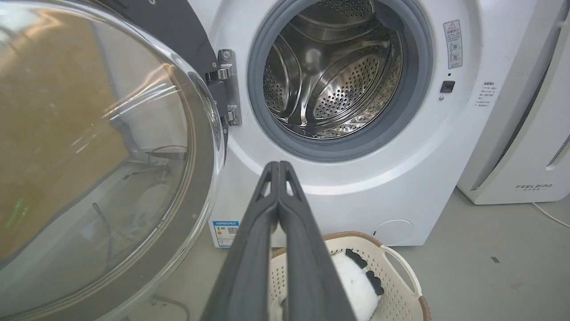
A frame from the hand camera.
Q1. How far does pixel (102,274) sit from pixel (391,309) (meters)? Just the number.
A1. 0.52

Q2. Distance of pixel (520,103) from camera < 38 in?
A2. Yes.

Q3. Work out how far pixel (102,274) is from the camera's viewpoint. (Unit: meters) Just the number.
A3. 0.26

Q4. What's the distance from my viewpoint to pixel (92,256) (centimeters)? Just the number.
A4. 26

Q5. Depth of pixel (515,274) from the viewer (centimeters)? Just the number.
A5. 55

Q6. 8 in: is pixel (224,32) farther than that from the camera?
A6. Yes.

